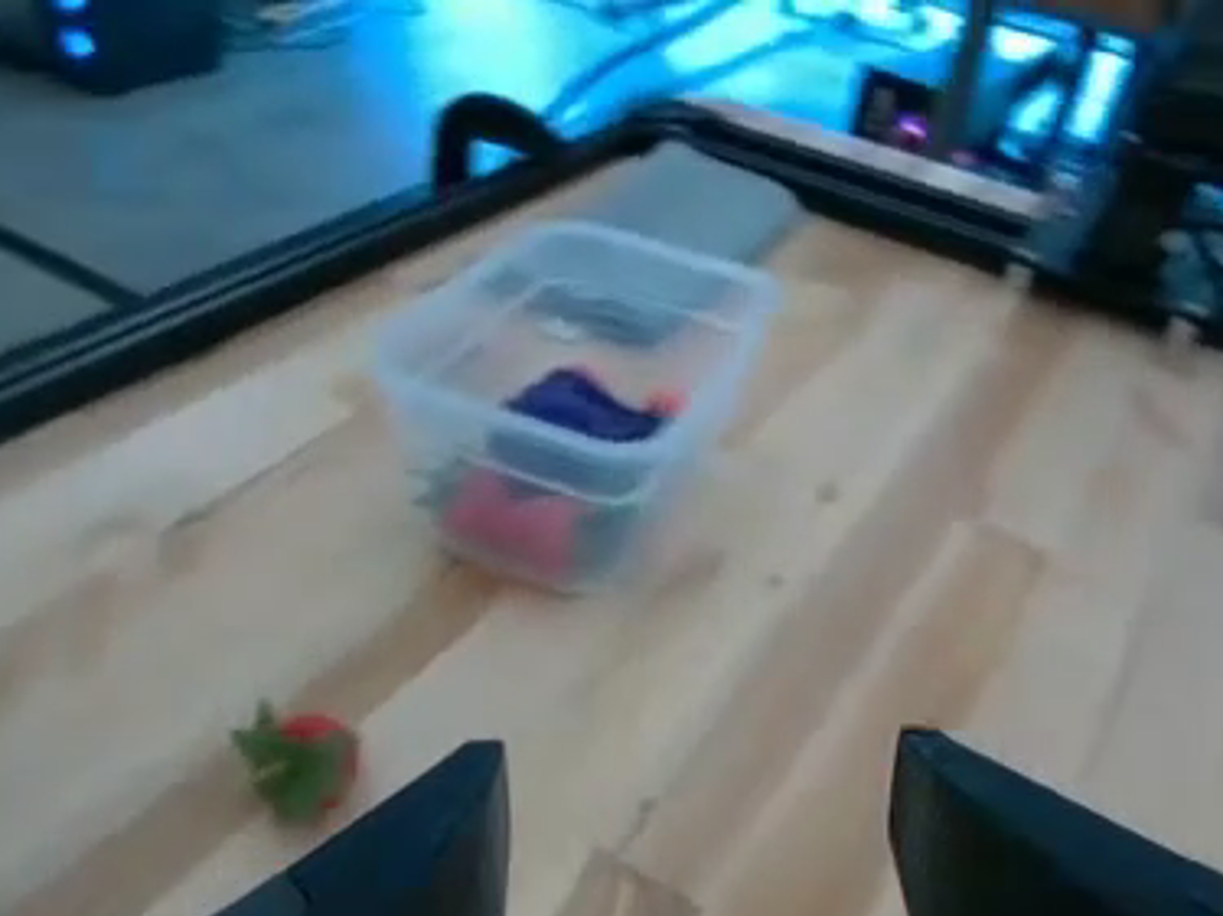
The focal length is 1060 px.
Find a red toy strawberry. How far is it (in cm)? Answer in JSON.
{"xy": [301, 751], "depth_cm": 32.4}
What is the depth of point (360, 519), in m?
0.45
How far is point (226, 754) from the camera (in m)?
0.35
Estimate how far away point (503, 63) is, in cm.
395.9
